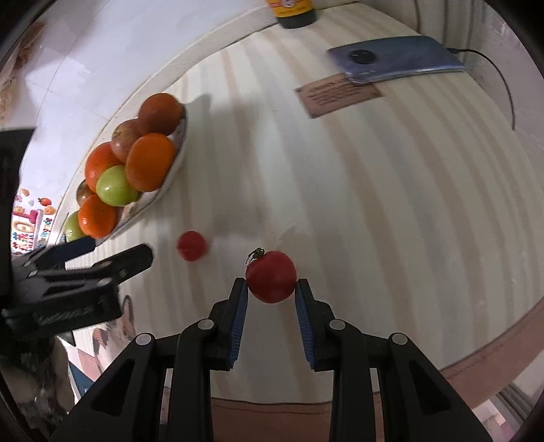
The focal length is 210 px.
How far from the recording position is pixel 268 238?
0.16 m

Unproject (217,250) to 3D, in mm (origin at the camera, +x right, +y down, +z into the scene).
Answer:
(-46, 17, 177)

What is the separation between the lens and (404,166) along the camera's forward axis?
0.13 meters

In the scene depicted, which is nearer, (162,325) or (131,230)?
(162,325)

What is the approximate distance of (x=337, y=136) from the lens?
152mm

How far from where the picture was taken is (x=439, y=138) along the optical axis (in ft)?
0.38

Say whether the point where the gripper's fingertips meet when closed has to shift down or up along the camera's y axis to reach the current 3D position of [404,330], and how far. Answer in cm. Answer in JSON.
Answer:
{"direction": "down", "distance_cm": 3.1}

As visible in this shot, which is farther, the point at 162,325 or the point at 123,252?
the point at 162,325

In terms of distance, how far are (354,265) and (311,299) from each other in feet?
0.17

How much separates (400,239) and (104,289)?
0.18 m

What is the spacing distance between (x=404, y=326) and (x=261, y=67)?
0.987 ft

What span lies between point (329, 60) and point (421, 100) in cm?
10.9

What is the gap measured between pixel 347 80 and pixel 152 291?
0.31 metres

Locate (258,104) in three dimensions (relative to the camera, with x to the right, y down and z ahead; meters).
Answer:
(-0.014, -0.132, 0.191)

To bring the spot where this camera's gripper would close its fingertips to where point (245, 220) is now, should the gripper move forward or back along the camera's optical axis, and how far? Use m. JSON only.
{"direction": "forward", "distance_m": 0.042}

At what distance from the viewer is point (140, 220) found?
236 mm

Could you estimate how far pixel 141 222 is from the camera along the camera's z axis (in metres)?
0.23

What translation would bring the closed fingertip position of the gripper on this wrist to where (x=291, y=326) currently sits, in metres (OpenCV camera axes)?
(0.014, 0.033, 0.012)

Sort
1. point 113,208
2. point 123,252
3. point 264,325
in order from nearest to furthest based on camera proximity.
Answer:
point 123,252 < point 264,325 < point 113,208

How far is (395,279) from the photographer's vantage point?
0.393ft

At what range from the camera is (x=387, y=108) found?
13.8 centimetres

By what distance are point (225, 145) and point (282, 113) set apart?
0.214 feet

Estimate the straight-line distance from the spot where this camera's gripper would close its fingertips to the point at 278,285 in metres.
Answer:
0.02

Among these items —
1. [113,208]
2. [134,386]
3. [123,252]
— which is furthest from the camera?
[113,208]

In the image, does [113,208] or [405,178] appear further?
[113,208]

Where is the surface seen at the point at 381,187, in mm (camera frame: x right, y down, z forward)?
(79, -31, 133)

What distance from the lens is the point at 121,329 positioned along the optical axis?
0.23 metres
